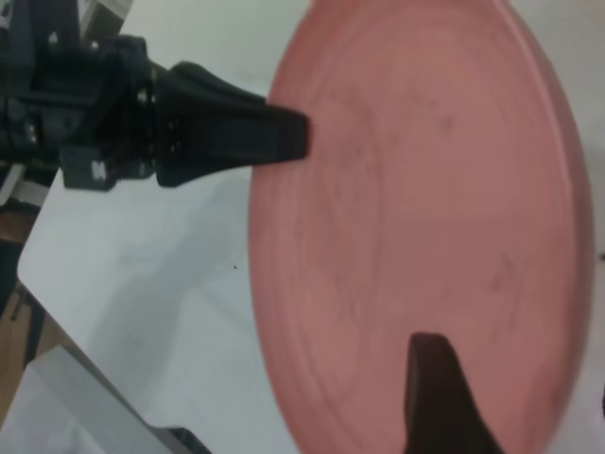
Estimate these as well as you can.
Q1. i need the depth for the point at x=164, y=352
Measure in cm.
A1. About 53.2 centimeters

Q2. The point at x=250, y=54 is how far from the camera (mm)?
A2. About 566 millimeters

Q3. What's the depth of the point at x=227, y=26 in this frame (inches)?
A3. About 23.9 inches

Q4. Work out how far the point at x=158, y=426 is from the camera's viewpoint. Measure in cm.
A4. About 50.9 centimeters

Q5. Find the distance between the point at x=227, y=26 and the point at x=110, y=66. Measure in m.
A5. About 0.347 meters

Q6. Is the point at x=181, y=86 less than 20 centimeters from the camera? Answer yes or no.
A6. No

